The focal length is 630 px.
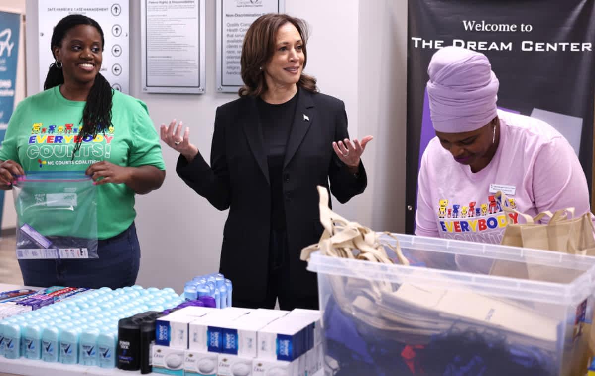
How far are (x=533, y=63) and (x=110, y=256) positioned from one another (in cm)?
258

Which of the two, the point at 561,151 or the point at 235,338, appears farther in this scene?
the point at 561,151

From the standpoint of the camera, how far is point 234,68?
12.8 feet

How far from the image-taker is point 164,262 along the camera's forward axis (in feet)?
13.8

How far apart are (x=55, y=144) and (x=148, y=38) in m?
1.46

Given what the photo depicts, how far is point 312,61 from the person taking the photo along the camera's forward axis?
12.3ft

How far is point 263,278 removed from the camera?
110 inches

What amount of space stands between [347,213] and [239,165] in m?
1.11

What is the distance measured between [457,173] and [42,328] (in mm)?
1414

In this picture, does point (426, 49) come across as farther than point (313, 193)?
Yes

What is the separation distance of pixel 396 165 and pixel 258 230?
1.62 meters

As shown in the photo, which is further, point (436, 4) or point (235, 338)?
point (436, 4)

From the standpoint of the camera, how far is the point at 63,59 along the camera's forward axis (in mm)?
2947

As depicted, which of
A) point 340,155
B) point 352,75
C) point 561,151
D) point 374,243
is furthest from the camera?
point 352,75

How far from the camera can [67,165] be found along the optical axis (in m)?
2.79

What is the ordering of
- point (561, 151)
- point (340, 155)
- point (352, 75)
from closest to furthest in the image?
point (561, 151) → point (340, 155) → point (352, 75)

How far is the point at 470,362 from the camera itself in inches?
54.0

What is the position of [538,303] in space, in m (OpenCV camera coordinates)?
(0.51, 0.24, 1.33)

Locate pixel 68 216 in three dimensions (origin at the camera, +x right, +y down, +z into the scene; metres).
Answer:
(-0.95, 0.12, 2.62)

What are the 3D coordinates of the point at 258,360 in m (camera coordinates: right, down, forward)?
(-0.10, 0.43, 1.59)

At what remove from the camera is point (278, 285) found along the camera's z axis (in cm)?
284

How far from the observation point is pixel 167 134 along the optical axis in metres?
2.56

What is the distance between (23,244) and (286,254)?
110cm
